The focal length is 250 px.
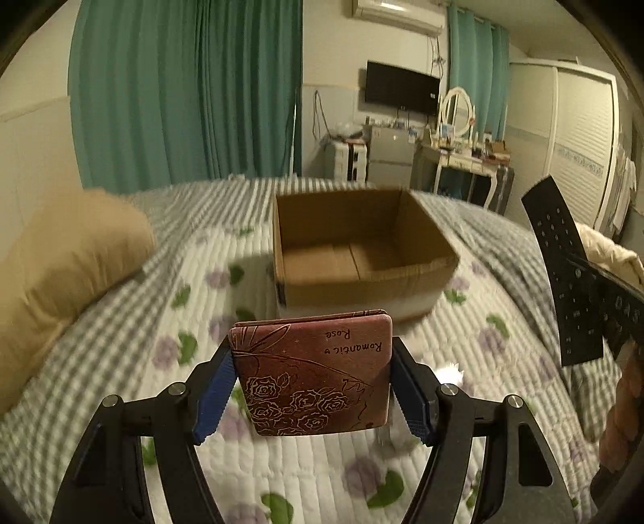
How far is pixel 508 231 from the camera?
440 millimetres

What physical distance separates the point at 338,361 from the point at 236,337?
0.143 ft

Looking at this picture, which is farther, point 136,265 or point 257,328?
point 136,265

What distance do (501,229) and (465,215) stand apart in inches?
5.00

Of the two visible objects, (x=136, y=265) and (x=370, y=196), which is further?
(x=370, y=196)

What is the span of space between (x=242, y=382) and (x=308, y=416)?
0.035 m

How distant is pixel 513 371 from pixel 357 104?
7.650 feet

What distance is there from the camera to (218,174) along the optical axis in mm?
2182

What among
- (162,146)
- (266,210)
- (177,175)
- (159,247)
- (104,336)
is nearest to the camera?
(104,336)

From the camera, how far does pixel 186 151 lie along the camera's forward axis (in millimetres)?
1616

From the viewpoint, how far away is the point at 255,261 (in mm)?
414

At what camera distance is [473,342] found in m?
0.293

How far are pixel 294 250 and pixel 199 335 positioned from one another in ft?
0.723

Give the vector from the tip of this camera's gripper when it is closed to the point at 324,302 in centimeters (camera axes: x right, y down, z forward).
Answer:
(1.4, -0.6, 13.3)

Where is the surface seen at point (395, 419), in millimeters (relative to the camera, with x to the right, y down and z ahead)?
(84, 144, 210)

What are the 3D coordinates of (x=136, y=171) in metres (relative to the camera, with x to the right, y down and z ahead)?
(-0.978, -0.584, 1.038)

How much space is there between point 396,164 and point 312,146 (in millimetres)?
796

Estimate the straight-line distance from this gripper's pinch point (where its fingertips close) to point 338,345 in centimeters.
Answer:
3.6

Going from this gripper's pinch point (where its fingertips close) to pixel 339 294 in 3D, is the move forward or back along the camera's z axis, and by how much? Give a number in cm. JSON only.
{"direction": "forward", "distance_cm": 12.6}

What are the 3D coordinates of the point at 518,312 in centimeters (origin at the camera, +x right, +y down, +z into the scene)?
(34.2, 6.1, 30.1)

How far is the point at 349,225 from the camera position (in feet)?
1.393

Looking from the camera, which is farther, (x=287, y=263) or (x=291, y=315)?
(x=287, y=263)

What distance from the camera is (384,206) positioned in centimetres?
40.4

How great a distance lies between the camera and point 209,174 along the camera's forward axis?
7.028 ft

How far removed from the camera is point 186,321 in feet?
0.991

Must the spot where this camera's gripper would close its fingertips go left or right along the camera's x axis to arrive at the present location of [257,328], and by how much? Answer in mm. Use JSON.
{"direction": "left", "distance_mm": 22}

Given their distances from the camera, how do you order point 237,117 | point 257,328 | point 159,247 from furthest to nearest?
point 237,117 > point 159,247 > point 257,328
